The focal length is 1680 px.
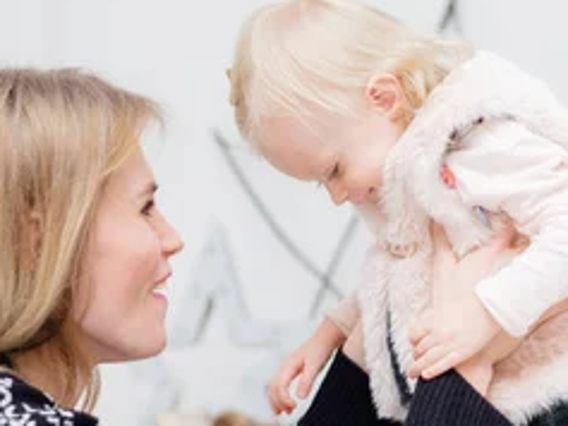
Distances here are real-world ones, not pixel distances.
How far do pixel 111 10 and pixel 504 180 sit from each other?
8.94ft

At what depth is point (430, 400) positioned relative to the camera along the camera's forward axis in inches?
53.5

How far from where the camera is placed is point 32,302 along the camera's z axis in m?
1.38

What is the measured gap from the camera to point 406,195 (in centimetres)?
161

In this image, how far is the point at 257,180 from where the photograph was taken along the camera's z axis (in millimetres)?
3867

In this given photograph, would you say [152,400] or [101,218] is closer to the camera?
[101,218]

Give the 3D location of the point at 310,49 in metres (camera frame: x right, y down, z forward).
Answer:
(0.03, -0.16, 1.66)

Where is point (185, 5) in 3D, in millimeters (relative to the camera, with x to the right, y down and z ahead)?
(-233, -493, 4055)

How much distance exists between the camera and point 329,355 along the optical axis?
1773 mm

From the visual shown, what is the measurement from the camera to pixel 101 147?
4.69 feet

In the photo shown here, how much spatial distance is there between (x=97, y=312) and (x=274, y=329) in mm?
2325

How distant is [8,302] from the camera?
54.6 inches

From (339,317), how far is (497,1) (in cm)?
200

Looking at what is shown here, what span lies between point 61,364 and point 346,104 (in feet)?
1.25

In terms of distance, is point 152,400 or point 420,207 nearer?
point 420,207

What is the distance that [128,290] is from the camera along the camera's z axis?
1.44 metres

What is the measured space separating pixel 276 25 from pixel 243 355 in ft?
7.12

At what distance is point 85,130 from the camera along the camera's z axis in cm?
143

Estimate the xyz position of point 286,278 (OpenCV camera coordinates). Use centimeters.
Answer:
(1, 15, 379)

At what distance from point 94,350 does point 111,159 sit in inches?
7.0
